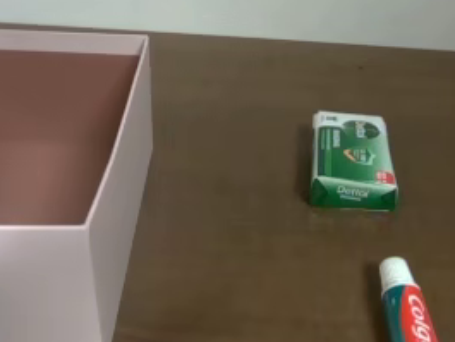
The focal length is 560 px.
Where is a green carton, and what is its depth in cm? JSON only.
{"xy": [354, 184], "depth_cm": 36.5}
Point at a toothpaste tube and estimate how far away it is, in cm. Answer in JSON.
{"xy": [404, 296], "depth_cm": 28.7}
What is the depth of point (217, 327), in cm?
28.9
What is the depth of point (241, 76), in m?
0.544
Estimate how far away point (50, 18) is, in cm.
62.5
